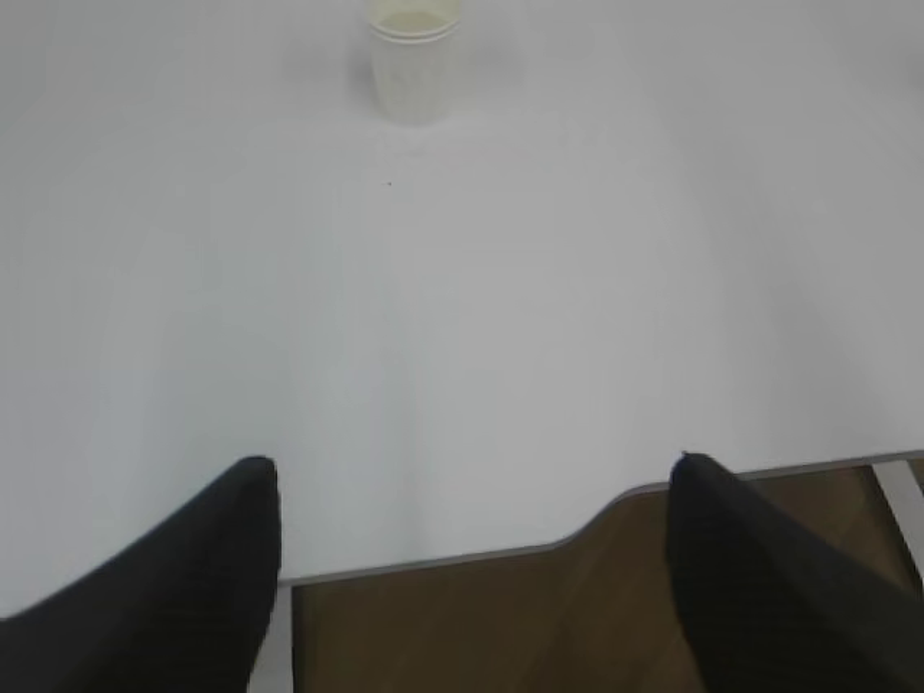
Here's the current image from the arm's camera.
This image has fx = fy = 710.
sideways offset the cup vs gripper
3.8 centimetres left

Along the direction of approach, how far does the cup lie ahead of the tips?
40.9 centimetres

